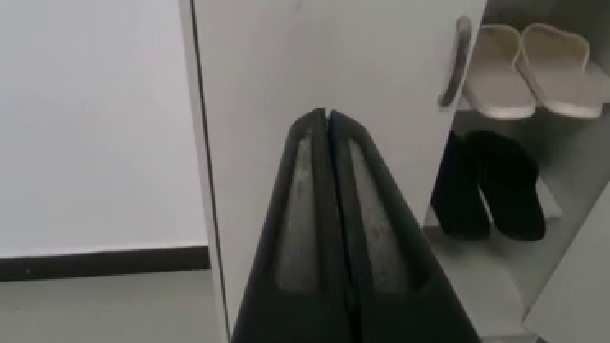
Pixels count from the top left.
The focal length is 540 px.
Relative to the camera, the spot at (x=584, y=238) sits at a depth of 0.682 meters.
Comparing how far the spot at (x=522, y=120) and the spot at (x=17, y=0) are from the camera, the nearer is the spot at (x=17, y=0).
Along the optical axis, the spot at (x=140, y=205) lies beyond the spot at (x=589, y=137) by 0.218 meters.
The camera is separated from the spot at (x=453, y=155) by 0.778 meters.
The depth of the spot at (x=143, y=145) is 0.798 meters.
